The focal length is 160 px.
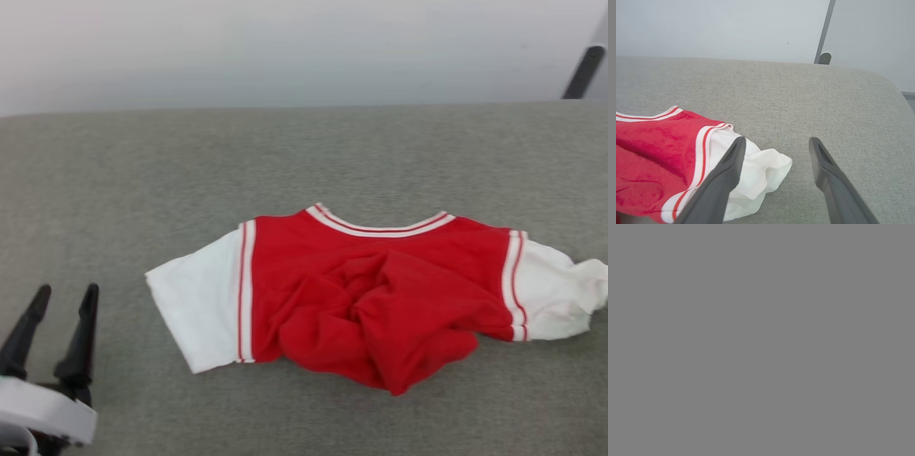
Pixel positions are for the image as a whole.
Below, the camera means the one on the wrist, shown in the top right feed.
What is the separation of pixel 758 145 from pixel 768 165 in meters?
0.04

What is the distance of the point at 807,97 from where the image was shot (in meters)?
0.30

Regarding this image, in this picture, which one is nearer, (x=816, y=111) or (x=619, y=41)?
(x=816, y=111)

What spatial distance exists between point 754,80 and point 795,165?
18.7cm

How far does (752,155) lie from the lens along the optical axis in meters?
0.21

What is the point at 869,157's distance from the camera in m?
0.23

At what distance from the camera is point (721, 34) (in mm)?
512

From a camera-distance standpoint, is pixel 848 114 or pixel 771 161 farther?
pixel 848 114

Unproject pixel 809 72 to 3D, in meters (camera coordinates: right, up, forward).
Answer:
(0.101, 0.090, 0.366)

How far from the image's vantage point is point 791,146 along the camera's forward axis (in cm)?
23.8

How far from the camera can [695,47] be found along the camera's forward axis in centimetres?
54.8

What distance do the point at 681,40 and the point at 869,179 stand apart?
2.013 feet

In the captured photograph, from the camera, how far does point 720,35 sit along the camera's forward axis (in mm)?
514

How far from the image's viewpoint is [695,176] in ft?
0.68

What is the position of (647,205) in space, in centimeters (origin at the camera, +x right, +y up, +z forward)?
(-11.3, -9.0, 15.7)

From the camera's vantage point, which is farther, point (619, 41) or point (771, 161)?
point (619, 41)

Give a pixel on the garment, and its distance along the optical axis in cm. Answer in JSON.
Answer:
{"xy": [631, 153], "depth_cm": 18.3}

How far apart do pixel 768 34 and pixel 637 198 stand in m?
0.49
